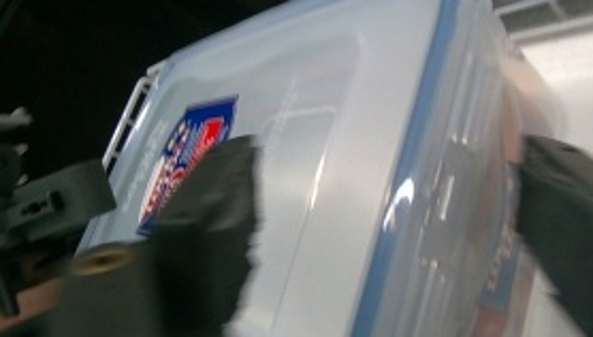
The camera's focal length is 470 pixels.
<question>closer to camera: the spot at pixel [35, 126] or the spot at pixel [534, 169]?</question>
<answer>Between the spot at pixel [534, 169] and the spot at pixel [35, 126], the nearer to the camera turns out to be the spot at pixel [534, 169].</answer>
<question>How far is the spot at pixel [201, 30] beyond the spot at pixel [62, 163] as seen from the camera? No need to be exact.</question>
<answer>The additional distance from the camera to the spot at pixel [201, 30], beyond the spot at pixel [62, 163], is 18 cm.</answer>
<question>Distance from the spot at pixel [37, 141] to the spot at pixel [534, 169]? No need to be exact.</question>
<answer>The direct distance between the spot at pixel [534, 169] and the spot at pixel [37, 141] works out to 119 cm.</answer>
<question>When you look at this photo, can you tell me which of the two, the spot at pixel [178, 5] or the spot at pixel [37, 141], is positioned farther away from the camera that took it?</question>
<answer>For the spot at pixel [178, 5] versus the spot at pixel [37, 141], the deeper object is the spot at pixel [178, 5].</answer>
<question>Give me the depth of the spot at pixel [116, 11]. No need to be exact.</question>
<answer>Seen from the camera, the spot at pixel [116, 11] lies at a depth of 119 cm.</answer>
